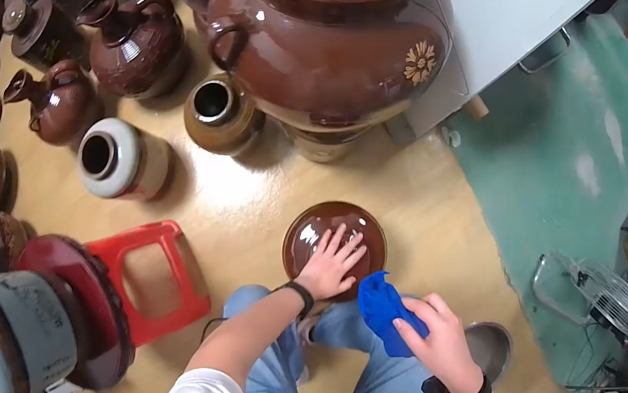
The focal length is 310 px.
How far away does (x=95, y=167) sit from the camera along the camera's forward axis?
2.130 ft

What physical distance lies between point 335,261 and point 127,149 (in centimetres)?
59.1

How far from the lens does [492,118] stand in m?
0.886

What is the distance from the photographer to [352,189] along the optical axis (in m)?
0.981

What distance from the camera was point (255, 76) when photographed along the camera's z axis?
0.414 m

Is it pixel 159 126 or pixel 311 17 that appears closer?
pixel 311 17

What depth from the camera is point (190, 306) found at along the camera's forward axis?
0.862m

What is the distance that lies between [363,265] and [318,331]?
340 mm

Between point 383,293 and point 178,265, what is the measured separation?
27.37 inches

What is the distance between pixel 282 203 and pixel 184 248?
35.8 cm

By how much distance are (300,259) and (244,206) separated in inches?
13.48

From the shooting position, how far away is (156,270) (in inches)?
35.86

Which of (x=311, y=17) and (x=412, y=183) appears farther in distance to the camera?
(x=412, y=183)

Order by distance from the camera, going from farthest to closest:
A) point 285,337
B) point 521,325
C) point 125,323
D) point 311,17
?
point 521,325
point 285,337
point 125,323
point 311,17

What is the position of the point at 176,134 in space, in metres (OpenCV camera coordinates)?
(-0.467, -0.201, 0.962)

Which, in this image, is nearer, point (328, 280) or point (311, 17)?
point (311, 17)

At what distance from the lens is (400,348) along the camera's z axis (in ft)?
1.122

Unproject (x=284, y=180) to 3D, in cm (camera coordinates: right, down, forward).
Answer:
(-9.2, -4.8, 95.8)

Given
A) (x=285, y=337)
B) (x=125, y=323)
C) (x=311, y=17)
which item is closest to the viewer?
(x=311, y=17)

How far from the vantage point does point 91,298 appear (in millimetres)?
479

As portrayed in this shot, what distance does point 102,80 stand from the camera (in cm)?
73.0

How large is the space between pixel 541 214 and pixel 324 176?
81.2 cm

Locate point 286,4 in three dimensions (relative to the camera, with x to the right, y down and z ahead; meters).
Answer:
(-0.033, -0.237, 0.332)
